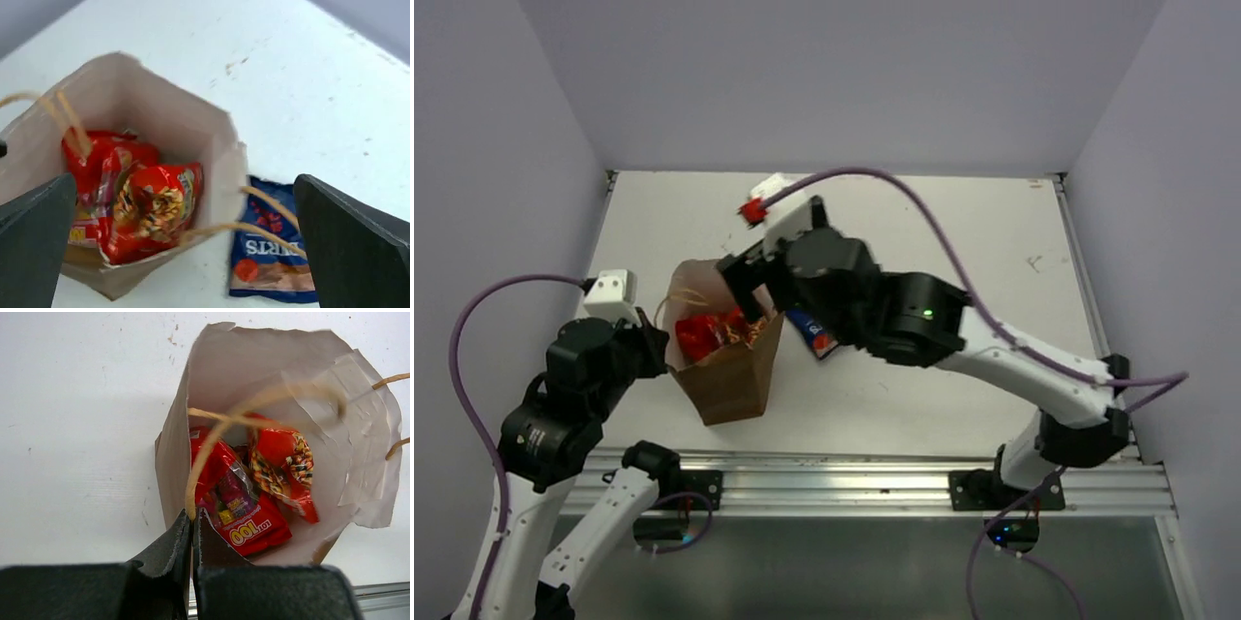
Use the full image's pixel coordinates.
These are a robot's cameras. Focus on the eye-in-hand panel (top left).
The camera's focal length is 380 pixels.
**Which is the far one, the small blue bag at column 270, row 246 or point column 150, row 27?**
Point column 150, row 27

**For point column 89, row 30 and point column 117, row 115, which is farther from the camera?**
Point column 89, row 30

**How far does the camera sit from point column 350, row 267? No need to be exact. Don't use digits.**
One hundred two millimetres

**camera to point column 285, row 168 distance pls
No need to be exact. Don't use digits.**
Six hundred millimetres

**Guess how far point column 240, row 37 is from the lens. No need to be exact. Don't use digits.**
Six hundred ninety-five millimetres

